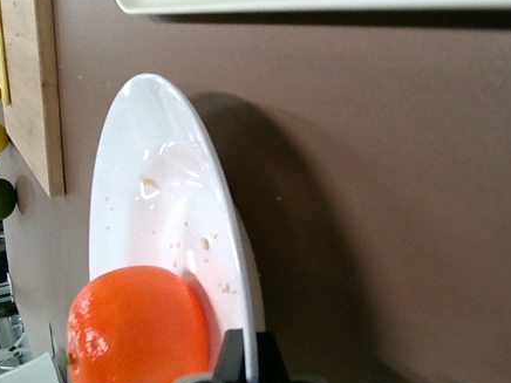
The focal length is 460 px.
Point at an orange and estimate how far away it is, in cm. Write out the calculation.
Pixel: (137, 333)
Edge pixels: (67, 336), (209, 336)
Size in the image = 209 − 67 = 142 px
Real size ≈ 6.0 cm
Distance from the camera = focal length × real size ÷ size in the image = 460 × 6.0 ÷ 142 = 19.4 cm
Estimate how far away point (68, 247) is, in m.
0.52
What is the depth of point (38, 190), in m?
0.64
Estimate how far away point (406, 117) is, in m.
0.13
